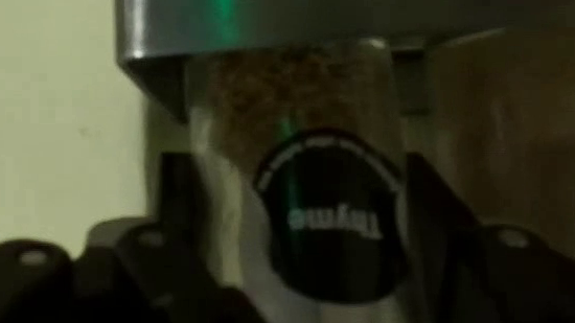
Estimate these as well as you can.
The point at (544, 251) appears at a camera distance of 5.3 inches.
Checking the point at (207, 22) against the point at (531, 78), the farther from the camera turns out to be the point at (531, 78).
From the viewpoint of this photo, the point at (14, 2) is 7.8 inches away.
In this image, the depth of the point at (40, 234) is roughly 7.4 inches.
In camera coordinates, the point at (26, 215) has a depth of 7.5 inches.
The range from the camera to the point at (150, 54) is 5.2 inches.
